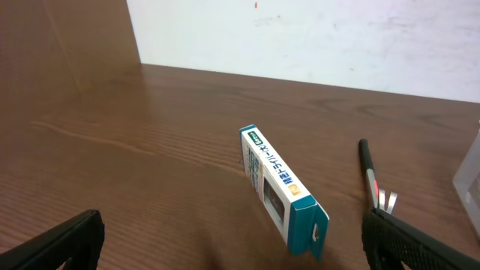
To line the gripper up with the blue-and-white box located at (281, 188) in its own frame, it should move 3.7 cm to the right and 7.0 cm down.
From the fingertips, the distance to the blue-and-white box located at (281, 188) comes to 13.4 cm.
